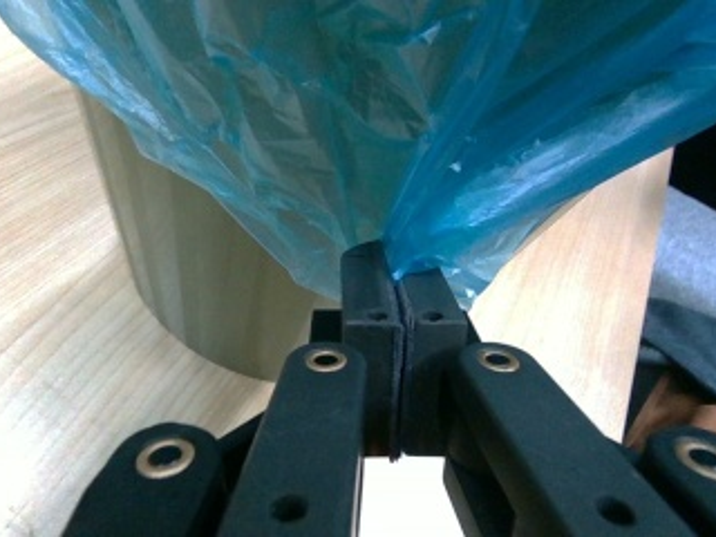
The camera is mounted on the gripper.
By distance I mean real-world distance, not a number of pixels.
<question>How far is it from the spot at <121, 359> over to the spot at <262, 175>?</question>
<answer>Roughly 4.9in.</answer>
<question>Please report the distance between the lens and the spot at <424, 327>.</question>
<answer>Roughly 3.2in.</answer>
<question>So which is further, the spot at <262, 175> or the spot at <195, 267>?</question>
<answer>The spot at <195, 267>.</answer>
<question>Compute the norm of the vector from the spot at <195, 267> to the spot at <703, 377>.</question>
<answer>Roughly 13.2in.</answer>
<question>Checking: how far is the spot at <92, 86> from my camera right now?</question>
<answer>Roughly 3.7in.</answer>
